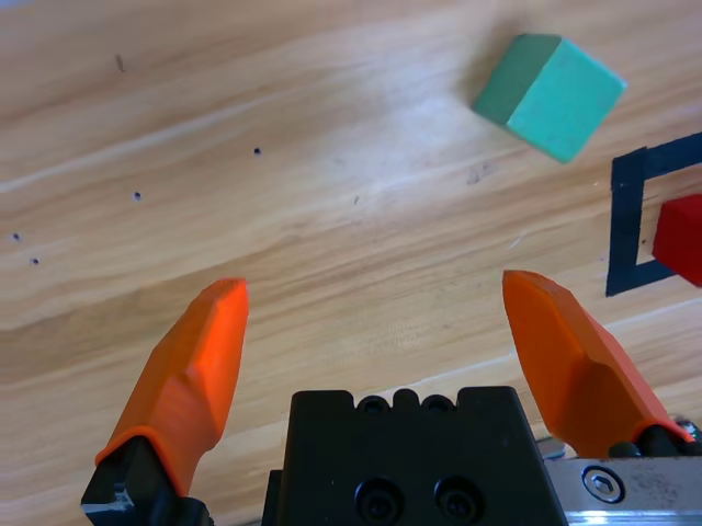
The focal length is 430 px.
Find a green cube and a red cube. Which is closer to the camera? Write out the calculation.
Green cube: at (548, 92), depth: about 18.1 cm
Red cube: at (682, 240), depth: about 25.5 cm
Comparison: 18.1 < 25.5
Answer: green cube
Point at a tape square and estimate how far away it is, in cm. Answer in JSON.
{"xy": [627, 225], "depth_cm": 27.0}
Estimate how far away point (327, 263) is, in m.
0.258
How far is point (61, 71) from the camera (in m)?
0.191
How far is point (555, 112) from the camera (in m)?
0.186
